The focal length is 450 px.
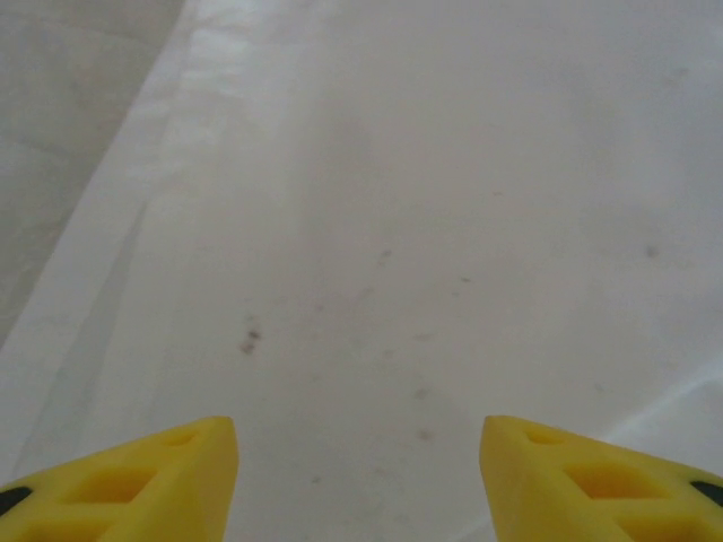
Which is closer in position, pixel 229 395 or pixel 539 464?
pixel 539 464

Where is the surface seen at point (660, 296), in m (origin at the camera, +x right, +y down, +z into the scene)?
(0.125, 0.010, 0.179)

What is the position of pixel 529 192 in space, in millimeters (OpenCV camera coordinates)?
(71, -33, 180)

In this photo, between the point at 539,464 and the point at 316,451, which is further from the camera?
the point at 316,451

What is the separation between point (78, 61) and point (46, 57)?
0.46 inches

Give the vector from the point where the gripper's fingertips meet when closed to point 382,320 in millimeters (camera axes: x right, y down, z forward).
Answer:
(10, -17, 76)

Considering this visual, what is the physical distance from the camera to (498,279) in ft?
0.57

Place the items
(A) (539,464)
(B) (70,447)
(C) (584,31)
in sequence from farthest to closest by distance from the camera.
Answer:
(C) (584,31), (B) (70,447), (A) (539,464)

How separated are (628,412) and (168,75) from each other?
0.736 feet

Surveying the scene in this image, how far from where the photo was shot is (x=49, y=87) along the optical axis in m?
0.17

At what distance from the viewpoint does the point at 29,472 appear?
0.501 ft

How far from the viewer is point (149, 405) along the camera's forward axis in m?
0.16

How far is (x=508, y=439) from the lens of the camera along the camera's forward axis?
78 millimetres

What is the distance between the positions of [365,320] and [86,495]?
0.11 meters

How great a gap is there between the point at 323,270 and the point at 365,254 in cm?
1.7

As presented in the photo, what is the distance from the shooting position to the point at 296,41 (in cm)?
17.8

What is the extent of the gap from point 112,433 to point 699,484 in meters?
0.17

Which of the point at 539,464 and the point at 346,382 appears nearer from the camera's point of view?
the point at 539,464

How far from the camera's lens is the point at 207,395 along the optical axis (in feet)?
0.53

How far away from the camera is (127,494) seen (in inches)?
2.84

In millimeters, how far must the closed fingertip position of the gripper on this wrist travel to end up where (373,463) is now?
79

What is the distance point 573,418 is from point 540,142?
4.38 inches

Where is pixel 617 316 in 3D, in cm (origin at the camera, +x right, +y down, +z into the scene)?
(10.6, 1.8, 17.7)

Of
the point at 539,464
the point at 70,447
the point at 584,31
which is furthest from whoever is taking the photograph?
the point at 584,31

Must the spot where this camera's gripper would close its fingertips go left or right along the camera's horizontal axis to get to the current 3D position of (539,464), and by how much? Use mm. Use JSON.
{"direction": "right", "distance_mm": 28}

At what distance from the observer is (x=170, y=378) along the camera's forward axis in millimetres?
160

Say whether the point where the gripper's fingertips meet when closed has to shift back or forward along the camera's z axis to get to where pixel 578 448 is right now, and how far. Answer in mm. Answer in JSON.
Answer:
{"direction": "back", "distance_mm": 20}
